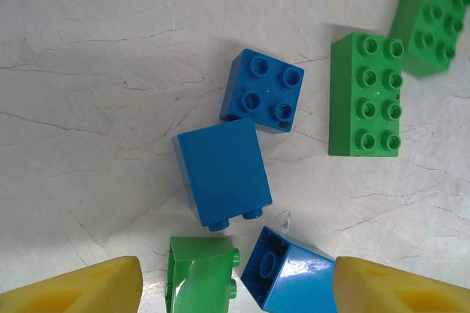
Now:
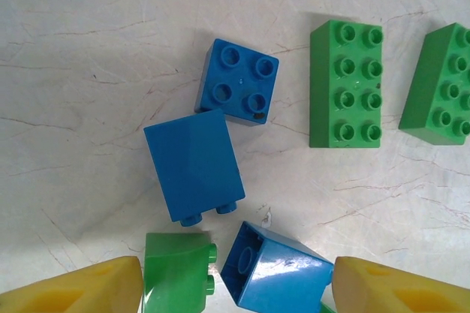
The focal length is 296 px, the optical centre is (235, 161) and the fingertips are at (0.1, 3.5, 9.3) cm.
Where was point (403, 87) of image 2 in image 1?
[418, 98]
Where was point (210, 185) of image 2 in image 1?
[240, 191]
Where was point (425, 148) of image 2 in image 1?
[438, 158]
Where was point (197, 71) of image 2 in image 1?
[223, 79]
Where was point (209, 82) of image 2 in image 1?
[237, 90]
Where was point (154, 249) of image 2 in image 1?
[179, 253]
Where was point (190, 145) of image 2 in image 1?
[221, 152]
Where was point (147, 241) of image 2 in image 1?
[171, 245]
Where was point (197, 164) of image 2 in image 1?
[228, 171]
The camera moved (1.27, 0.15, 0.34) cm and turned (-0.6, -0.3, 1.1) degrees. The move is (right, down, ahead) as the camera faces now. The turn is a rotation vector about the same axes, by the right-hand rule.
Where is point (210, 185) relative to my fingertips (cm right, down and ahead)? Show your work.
Match in image 1: (240, 191)
Lens distortion: small
With the camera's turn undone = (240, 191) rotated by (0.6, 0.3, -1.1) degrees = (242, 188)
Parallax in x = 242 - 210 = 32 px
Pixels from centre = 242 - 235 = 7 px
Depth = (focal length × move right - pixels from centre × move ahead) / parallax = (296 × 1.27 - 7 × 0.34) / 32 = (375.92 - 2.38) / 32 = 373.54 / 32 = 11.7 cm
Right of the camera = (x - centre x) × depth / focal length = (210 - 235) × 11.7 / 296 = -1.0 cm
Down from the camera = (y - centre y) × depth / focal length = (185 - 161) × 11.7 / 296 = 0.9 cm
Offset = (right, down, depth) - fingertips = (-1.0, 0.9, 11.7) - (0.1, 3.5, 9.3) = (-1.1, -2.6, 2.4) cm
Is that point where the fingertips would close? no
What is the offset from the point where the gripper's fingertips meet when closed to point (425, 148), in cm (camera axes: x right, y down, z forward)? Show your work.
Match in image 1: (438, 158)
Lens distortion: small, but the point shifts too little to triangulate reliably
Depth ≈ 18.8 cm
Right of the camera = (x - centre x) × depth / focal length = (425 - 235) × 18.8 / 296 = 12.1 cm
Down from the camera = (y - centre y) × depth / focal length = (148 - 161) × 18.8 / 296 = -0.8 cm
Offset = (right, down, depth) - fingertips = (12.1, -0.8, 18.8) - (0.1, 3.5, 9.3) = (12.0, -4.3, 9.5) cm
Is that point where the fingertips would close? no
